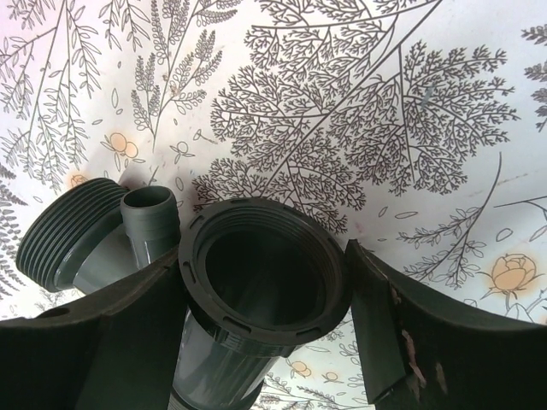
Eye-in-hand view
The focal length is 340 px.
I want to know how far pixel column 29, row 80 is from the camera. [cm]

roughly 17 centimeters

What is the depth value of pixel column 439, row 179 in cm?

roughly 13 centimeters

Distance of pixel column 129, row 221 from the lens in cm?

roughly 14 centimeters

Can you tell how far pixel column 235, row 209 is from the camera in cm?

roughly 15 centimeters

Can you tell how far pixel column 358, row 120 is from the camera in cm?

roughly 13 centimeters

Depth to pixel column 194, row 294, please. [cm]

roughly 11 centimeters

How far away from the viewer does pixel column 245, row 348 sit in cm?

roughly 11 centimeters

